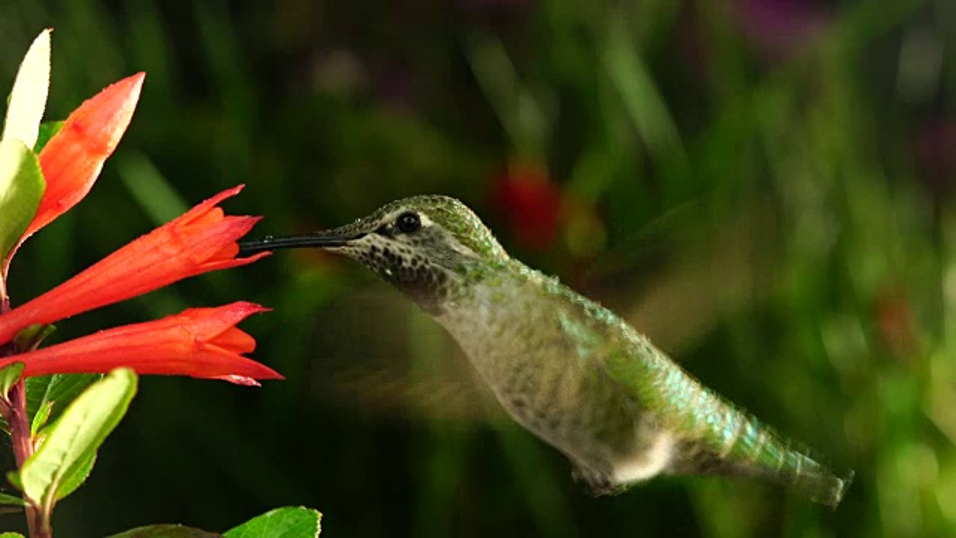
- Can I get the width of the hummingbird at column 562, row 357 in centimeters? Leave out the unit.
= 2.5
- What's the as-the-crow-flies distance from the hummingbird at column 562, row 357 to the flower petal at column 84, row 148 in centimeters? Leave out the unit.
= 10.7
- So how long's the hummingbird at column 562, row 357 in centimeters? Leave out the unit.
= 11.1
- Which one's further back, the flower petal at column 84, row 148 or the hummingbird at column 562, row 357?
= hummingbird
